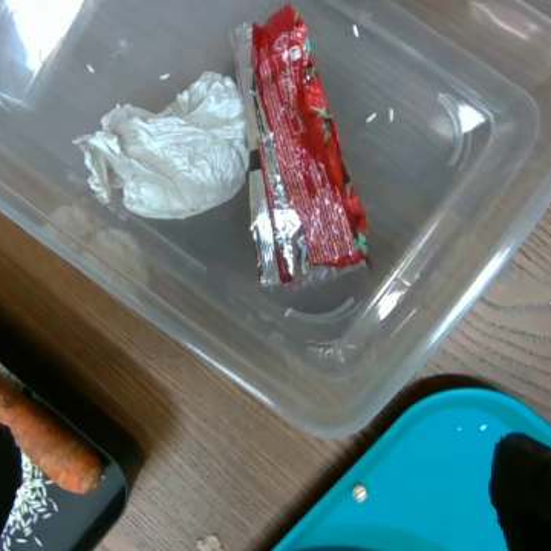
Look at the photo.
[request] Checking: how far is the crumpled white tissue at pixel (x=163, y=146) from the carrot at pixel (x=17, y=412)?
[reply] About 18.3 centimeters, straight-line.
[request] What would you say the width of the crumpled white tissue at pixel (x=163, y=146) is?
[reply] 5.4 centimeters or so.
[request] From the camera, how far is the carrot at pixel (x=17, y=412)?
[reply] Approximately 29.8 centimeters.
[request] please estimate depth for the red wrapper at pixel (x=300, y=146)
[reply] About 23.8 centimeters from the camera.
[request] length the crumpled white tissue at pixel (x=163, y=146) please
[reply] 8.6 centimeters, roughly.
